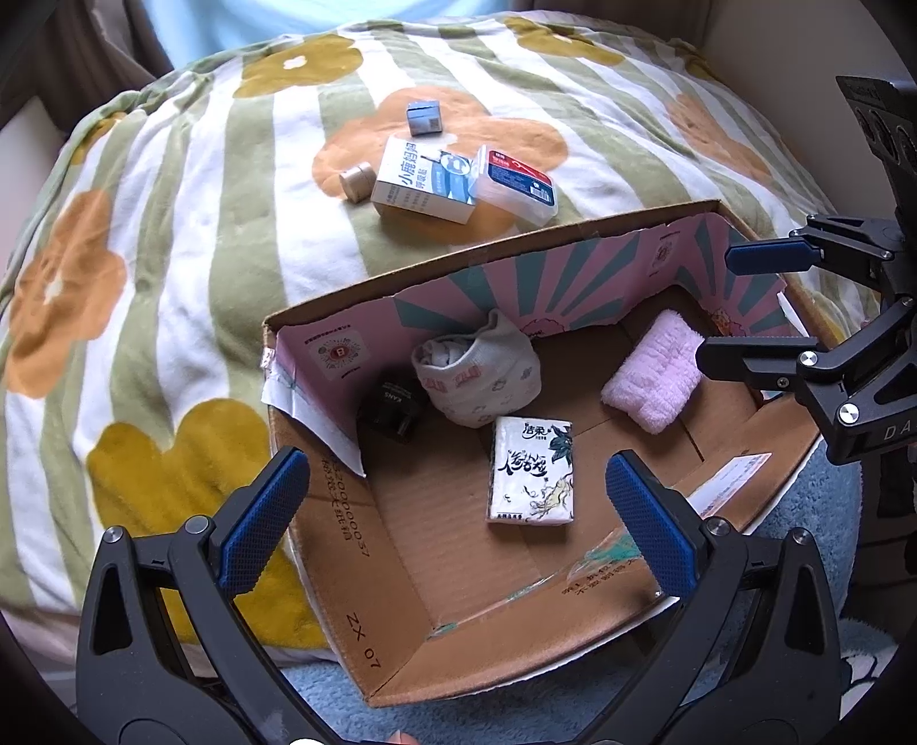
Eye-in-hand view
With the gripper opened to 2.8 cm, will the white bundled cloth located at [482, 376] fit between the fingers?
no
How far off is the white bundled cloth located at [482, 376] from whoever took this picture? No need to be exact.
about 19 cm
